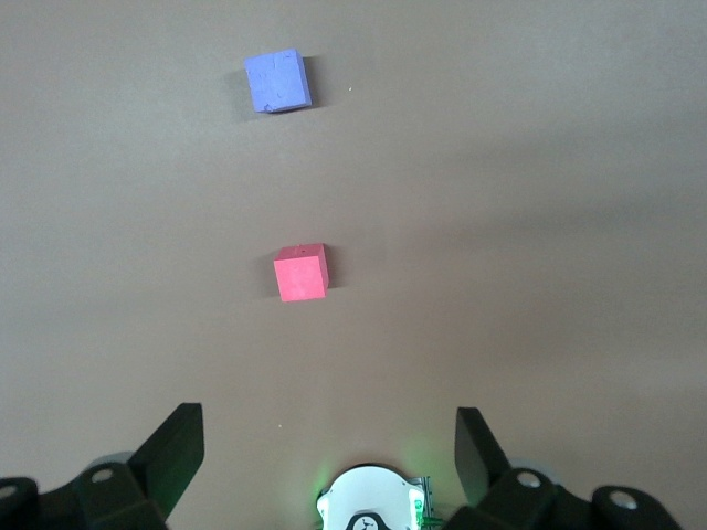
[request] If the gripper swept sideways toward the purple cube seen at (276, 80), which of its sides, right or left, would the gripper reach last, as seen from the camera? Return JSON.
[reply] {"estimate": "left"}
[request] Cropping in from just one edge, from which edge, top or bottom, would the pinkish-red cube seen at (301, 274) survive longer than the purple cube seen at (276, 80)? Return JSON.
[reply] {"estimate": "top"}
